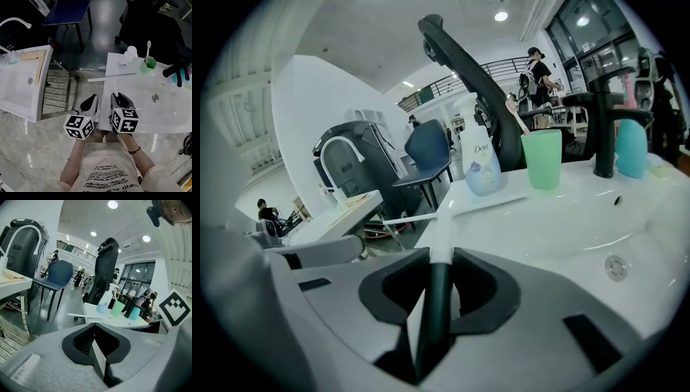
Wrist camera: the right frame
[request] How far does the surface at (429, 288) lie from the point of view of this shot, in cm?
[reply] 8.3 cm
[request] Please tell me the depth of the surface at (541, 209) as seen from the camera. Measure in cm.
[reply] 13.3 cm
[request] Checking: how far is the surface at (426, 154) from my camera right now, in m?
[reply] 0.979 m
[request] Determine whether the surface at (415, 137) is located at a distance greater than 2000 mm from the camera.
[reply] No
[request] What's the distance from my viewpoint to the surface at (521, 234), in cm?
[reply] 11.9 cm
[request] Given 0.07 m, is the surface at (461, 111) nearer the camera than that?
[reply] No
